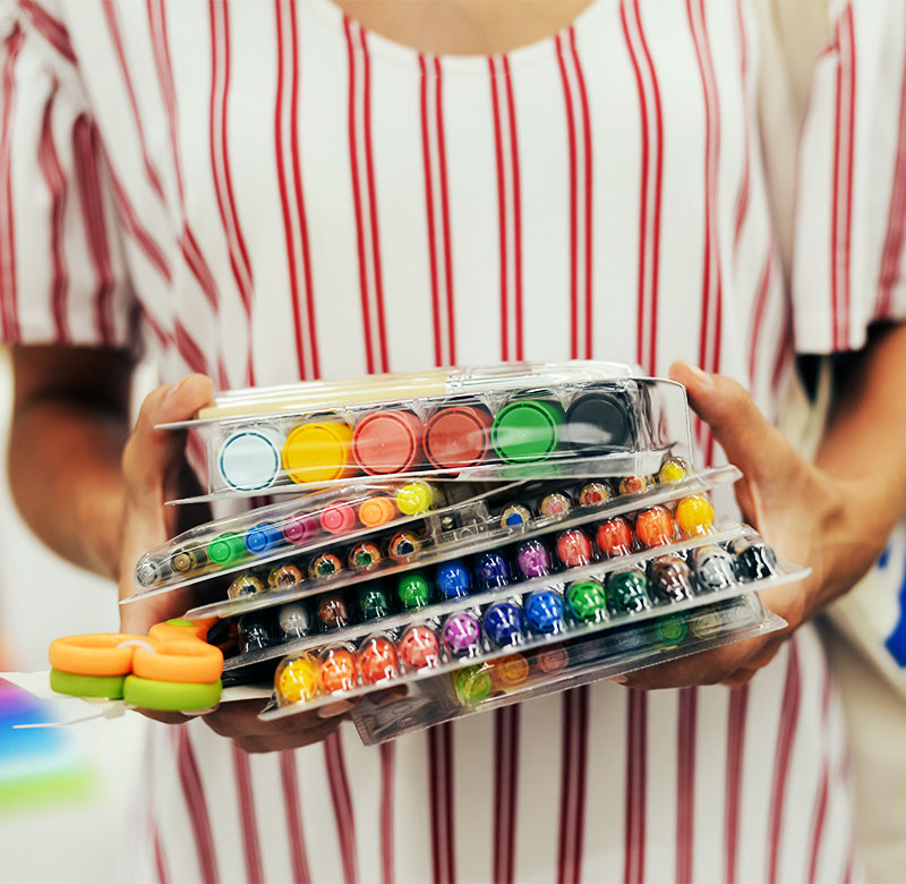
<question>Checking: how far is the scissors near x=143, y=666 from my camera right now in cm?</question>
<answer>47.5</answer>
